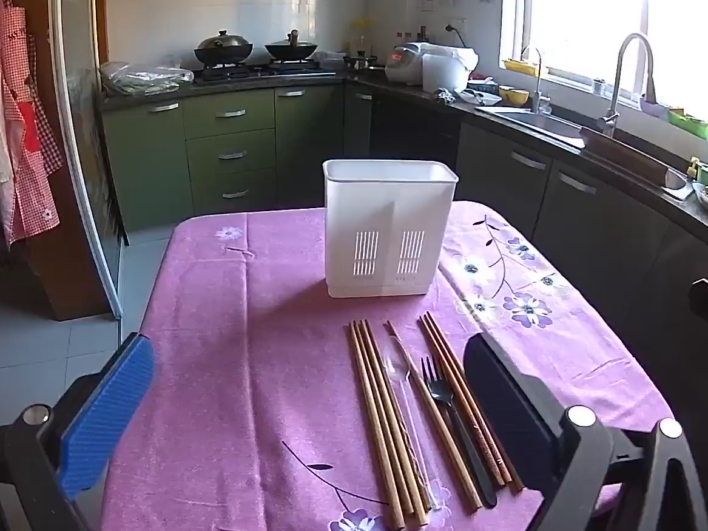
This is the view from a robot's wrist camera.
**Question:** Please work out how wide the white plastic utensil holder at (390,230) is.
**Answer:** 13.9 cm

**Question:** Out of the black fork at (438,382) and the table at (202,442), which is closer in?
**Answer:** the table

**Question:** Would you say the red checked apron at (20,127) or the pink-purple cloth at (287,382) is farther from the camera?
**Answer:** the red checked apron

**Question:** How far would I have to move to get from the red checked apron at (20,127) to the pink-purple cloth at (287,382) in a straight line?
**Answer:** 113.9 cm

